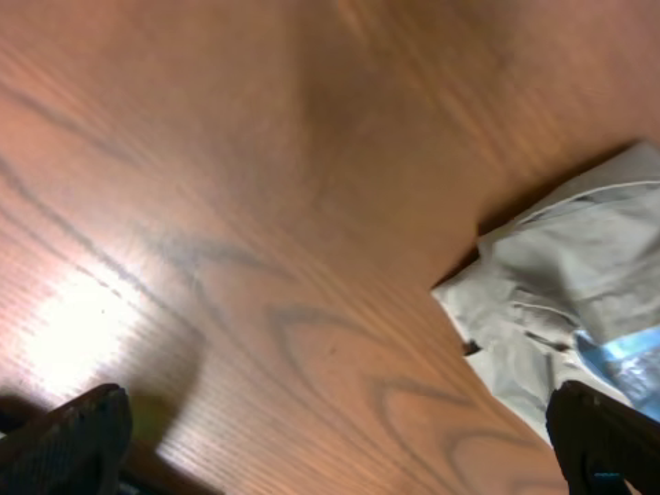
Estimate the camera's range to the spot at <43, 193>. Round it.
32 cm
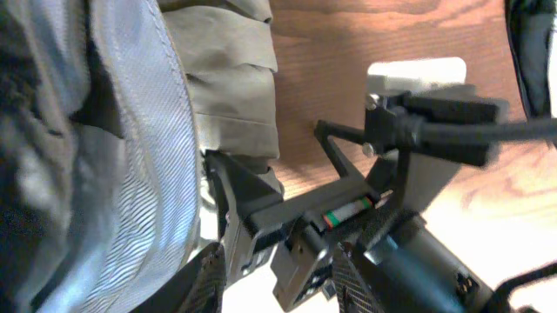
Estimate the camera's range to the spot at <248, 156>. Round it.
19 cm
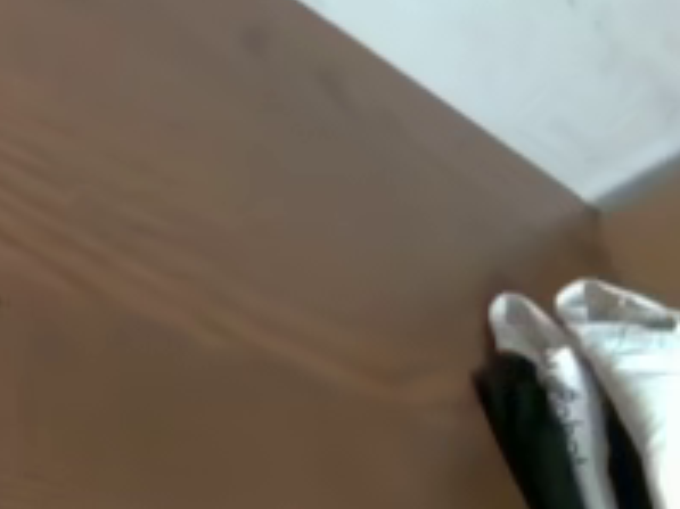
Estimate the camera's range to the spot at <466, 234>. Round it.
86 cm
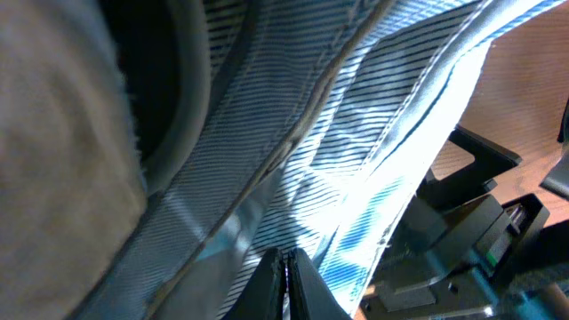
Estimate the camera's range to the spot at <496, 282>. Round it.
10 cm
